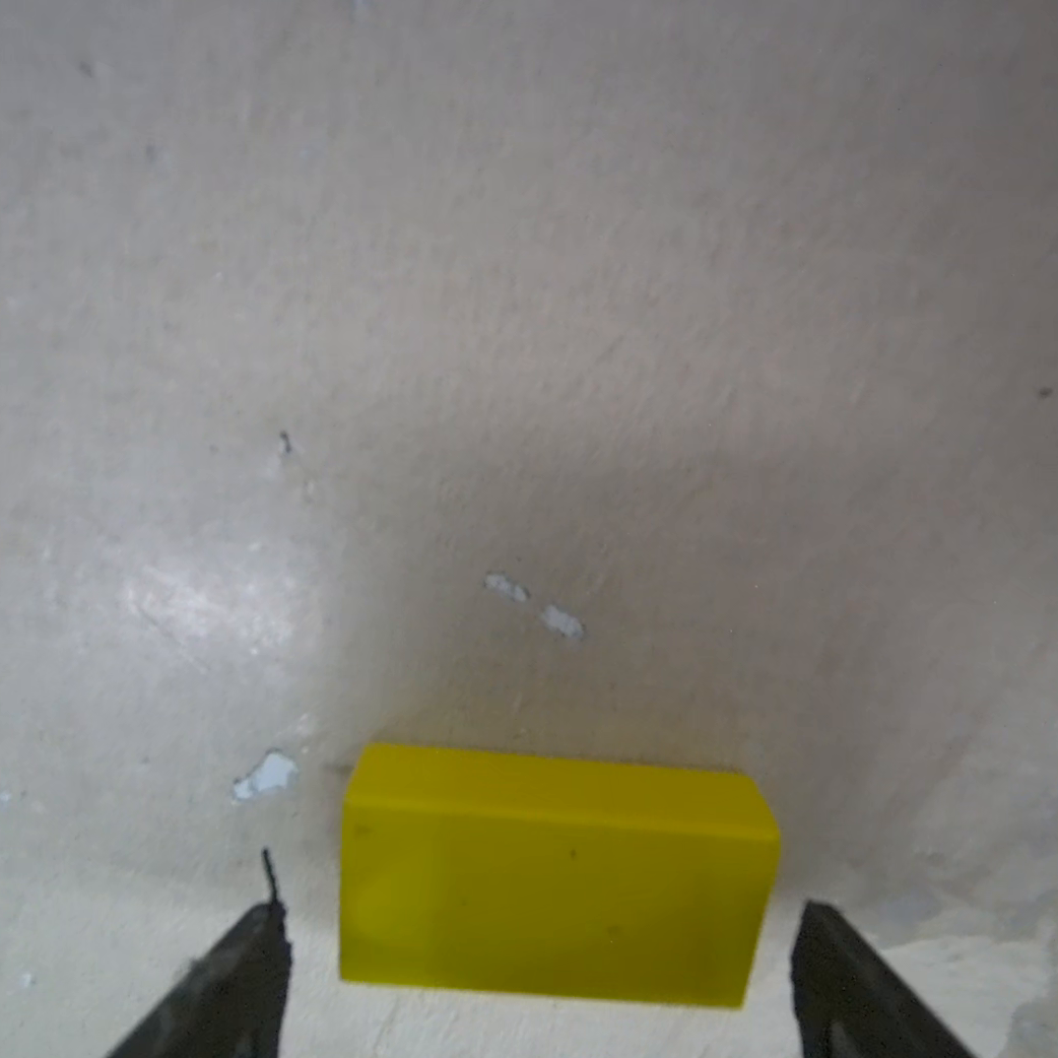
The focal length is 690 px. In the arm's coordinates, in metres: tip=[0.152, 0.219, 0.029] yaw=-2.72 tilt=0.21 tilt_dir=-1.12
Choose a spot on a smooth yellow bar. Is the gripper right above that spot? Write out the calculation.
Smooth yellow bar: at (529, 874)
Where the gripper would land: (534, 940)
Error right in the picture ≈ -0.001 m
Error up in the picture ≈ 0.010 m
Picture right, in the arm's axes = (cos(yaw), sin(yaw)) = (cos(-2.72), sin(-2.72)) = (-0.912, -0.409)
Picture up, in the arm's axes = (-sin(yaw), cos(yaw)) = (0.409, -0.912)
Move = error right * picture right + error up * picture up = -0.001 * (-0.912, -0.409) + 0.010 * (0.409, -0.912) = (0.005, -0.009) m
Target = tip + move = (0.152, 0.219) + (0.005, -0.009) = (0.157, 0.210) m
Length of the move = sqrt(0.005^2 + (-0.009)^2) = 0.010 m
Lined up (within 0.02 m)? 0.010 < 0.02, so yes
